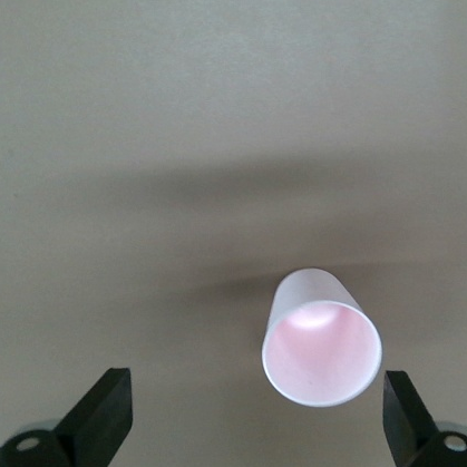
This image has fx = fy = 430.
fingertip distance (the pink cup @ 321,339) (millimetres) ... 178
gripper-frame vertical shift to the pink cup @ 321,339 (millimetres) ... down: 47
